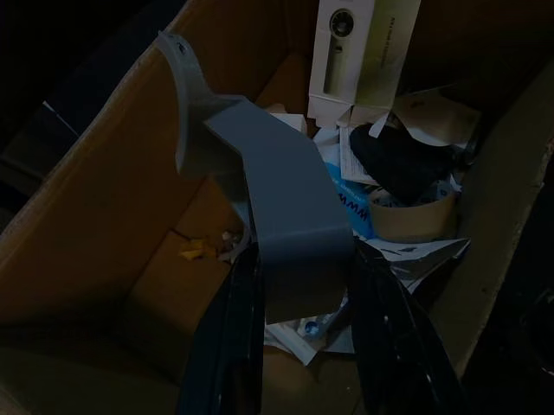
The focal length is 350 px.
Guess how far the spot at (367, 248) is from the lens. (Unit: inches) 3.8
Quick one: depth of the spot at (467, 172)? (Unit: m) 0.335
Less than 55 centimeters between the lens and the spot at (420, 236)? Yes.
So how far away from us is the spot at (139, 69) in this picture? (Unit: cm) 23.1
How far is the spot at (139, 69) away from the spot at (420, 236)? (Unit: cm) 24.2
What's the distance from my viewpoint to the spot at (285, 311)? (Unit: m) 0.112
